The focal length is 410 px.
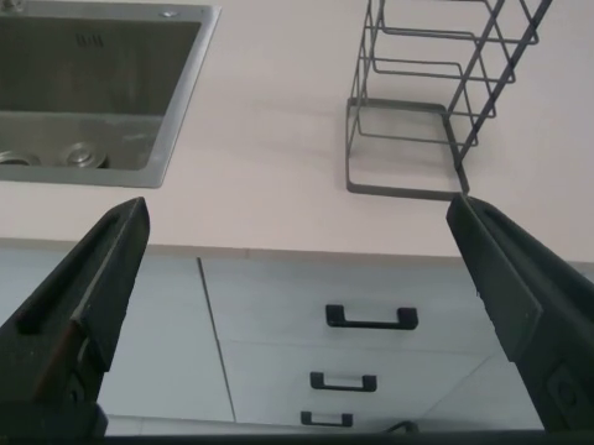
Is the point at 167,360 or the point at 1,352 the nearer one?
the point at 1,352

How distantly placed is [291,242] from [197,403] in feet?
1.763

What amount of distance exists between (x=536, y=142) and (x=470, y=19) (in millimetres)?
369

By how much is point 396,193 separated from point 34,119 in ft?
2.249

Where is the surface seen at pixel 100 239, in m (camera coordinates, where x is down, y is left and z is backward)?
(0.004, 0.052, -0.103)

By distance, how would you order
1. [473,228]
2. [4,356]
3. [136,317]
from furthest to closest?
1. [136,317]
2. [473,228]
3. [4,356]

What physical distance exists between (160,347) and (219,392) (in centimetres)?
21.7

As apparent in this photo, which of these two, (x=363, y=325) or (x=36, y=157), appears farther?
(x=36, y=157)

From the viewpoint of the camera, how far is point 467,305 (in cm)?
43.0

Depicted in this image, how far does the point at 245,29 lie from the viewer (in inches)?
25.13

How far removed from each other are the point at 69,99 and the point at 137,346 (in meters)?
0.480

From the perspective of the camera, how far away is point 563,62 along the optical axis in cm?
65.1

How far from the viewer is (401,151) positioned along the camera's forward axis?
460mm

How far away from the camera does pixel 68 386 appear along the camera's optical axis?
7.4 centimetres

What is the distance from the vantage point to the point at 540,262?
0.102 meters

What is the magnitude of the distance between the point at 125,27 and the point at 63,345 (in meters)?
0.699

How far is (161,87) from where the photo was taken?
2.270 feet

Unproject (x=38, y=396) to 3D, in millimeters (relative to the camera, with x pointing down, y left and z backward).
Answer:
(29, 43, -64)

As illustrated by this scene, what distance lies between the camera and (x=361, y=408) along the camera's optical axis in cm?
75.5

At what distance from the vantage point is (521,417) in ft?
2.554

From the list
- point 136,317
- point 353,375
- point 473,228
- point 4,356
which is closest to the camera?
point 4,356

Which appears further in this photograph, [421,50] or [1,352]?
[421,50]

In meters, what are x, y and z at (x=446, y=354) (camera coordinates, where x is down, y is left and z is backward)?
(0.173, -0.196, -0.538)
